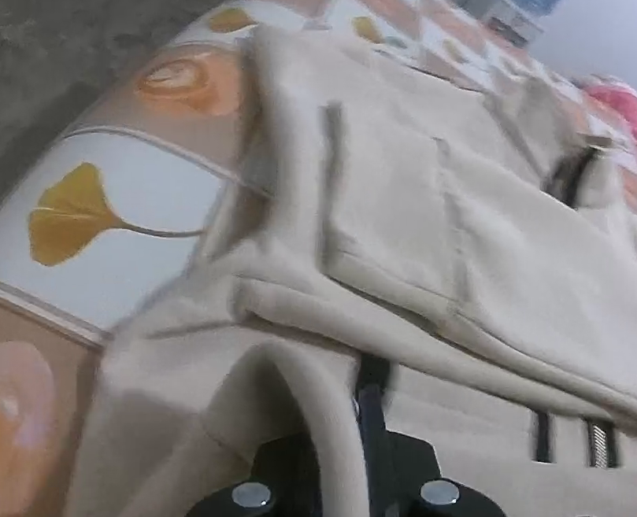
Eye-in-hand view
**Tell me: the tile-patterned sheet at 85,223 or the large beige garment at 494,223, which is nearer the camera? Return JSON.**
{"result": "tile-patterned sheet"}

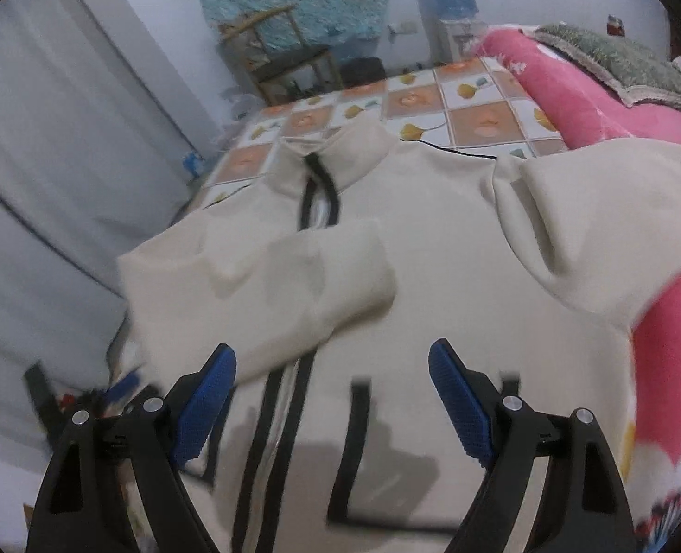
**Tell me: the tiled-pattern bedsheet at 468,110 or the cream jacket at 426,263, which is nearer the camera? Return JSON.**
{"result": "cream jacket"}

